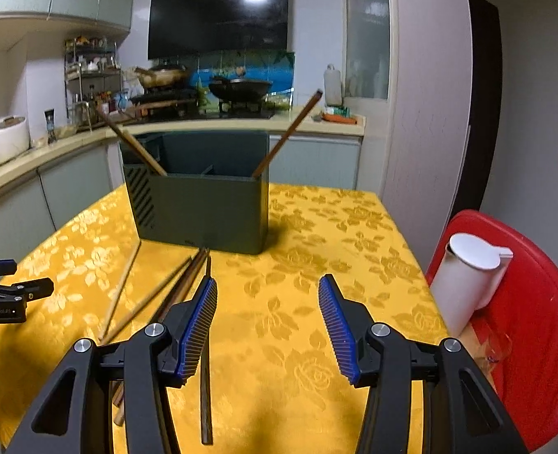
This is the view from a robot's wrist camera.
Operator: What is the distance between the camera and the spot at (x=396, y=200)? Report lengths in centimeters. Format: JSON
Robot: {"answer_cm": 79.3}
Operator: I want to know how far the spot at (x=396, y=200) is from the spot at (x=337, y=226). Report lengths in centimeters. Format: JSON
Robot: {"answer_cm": 46.8}
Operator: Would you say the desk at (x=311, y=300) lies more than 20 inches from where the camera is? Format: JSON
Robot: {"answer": false}
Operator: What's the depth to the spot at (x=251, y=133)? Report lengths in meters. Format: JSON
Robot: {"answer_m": 0.313}
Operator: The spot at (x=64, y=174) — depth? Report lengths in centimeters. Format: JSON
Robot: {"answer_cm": 74.3}
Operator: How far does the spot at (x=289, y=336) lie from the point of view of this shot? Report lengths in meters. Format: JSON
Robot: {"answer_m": 0.239}
